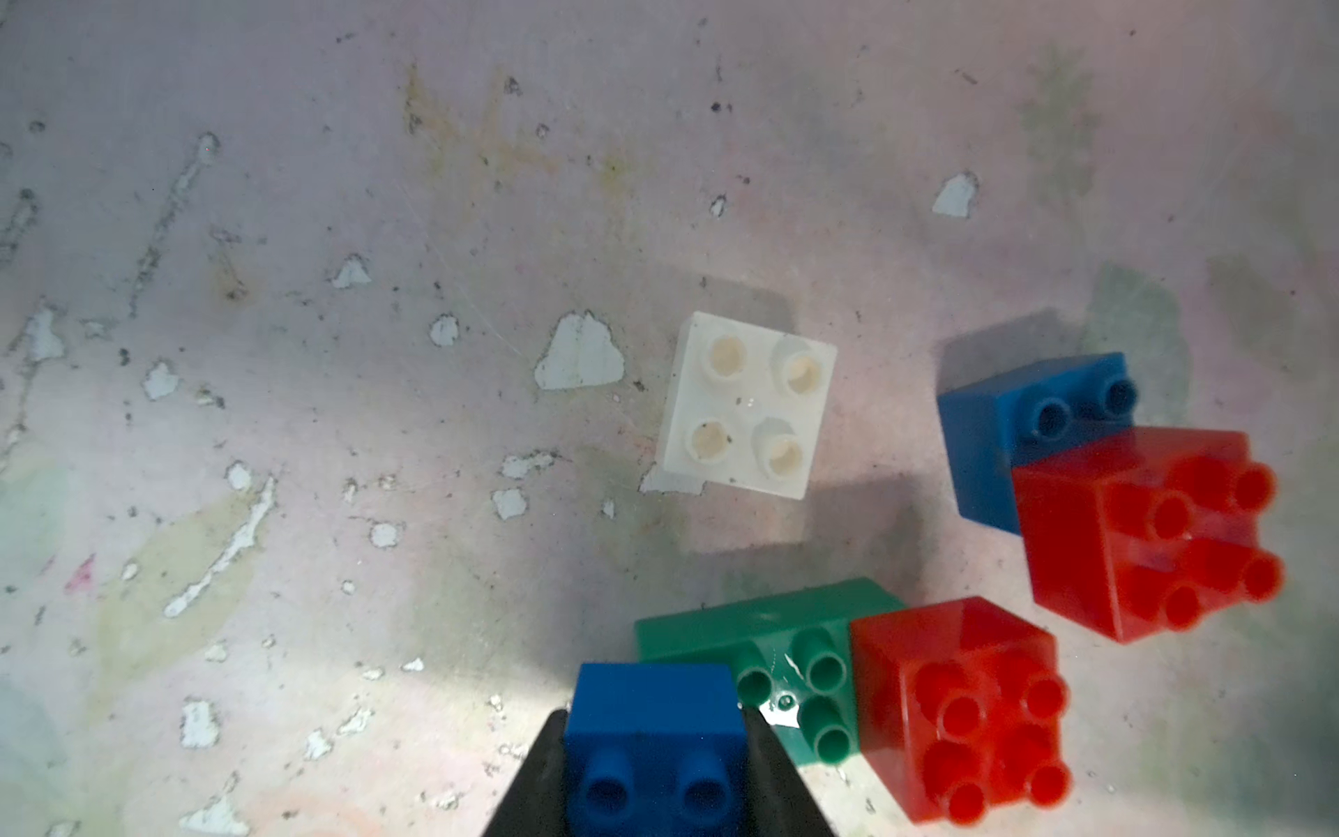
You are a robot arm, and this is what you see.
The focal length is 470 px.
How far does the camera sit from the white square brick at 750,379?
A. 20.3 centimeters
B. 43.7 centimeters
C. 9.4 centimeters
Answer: C
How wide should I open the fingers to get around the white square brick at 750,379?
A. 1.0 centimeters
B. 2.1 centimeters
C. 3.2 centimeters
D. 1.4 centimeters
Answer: C
